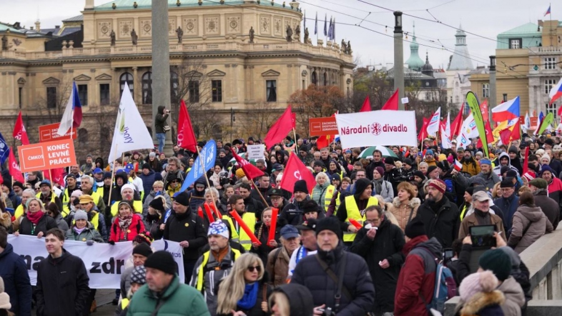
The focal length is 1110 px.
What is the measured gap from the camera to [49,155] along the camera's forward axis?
57.9 ft

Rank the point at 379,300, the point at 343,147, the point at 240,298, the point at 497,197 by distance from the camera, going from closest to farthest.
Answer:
the point at 240,298
the point at 379,300
the point at 497,197
the point at 343,147

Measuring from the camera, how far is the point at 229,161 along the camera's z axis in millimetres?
24078

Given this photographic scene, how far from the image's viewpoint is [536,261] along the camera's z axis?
11.0m

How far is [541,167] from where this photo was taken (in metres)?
17.5

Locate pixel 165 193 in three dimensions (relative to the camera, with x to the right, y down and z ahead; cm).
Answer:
(-167, 51, 1592)

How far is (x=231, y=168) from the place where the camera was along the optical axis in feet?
71.8

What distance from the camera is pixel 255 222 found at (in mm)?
12391

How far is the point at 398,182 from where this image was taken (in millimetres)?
17422

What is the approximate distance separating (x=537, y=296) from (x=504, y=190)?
2.67 m

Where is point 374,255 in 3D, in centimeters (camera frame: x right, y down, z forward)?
(88, 91, 1042)

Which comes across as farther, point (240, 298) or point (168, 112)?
point (168, 112)

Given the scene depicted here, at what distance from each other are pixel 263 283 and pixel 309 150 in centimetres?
1942

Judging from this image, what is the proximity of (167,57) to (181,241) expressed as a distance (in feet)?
45.6

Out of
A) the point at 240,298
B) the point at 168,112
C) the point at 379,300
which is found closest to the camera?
the point at 240,298

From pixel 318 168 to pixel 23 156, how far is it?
4.70 metres

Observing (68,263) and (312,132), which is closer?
(68,263)

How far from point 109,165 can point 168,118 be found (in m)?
4.01

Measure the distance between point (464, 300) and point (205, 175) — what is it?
664 centimetres

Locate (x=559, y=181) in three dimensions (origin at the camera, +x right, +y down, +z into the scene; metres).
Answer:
(3.99, 0.34, 15.84)

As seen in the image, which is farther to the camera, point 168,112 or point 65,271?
point 168,112

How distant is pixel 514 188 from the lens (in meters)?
14.5

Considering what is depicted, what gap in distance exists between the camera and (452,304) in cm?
866
